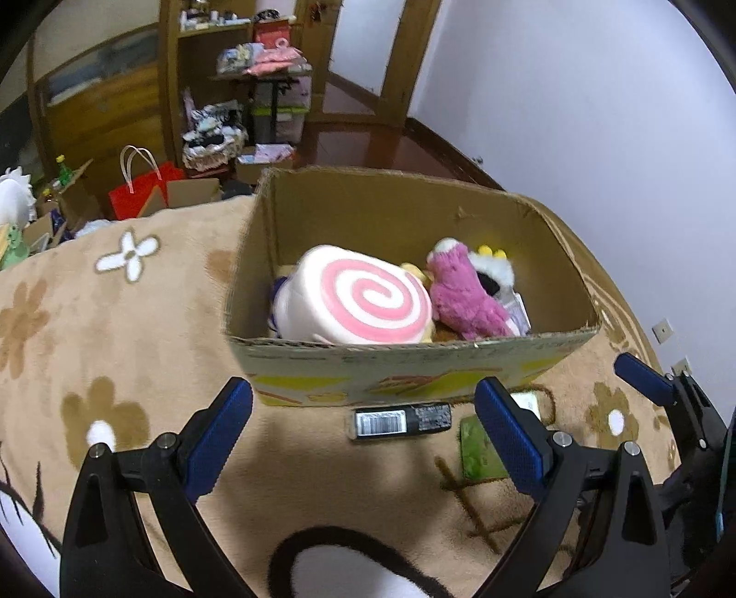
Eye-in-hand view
**Question:** How far away does the barcode label sit from the point where this was shot (centimetres)? Digits only.
**Answer:** 16.1

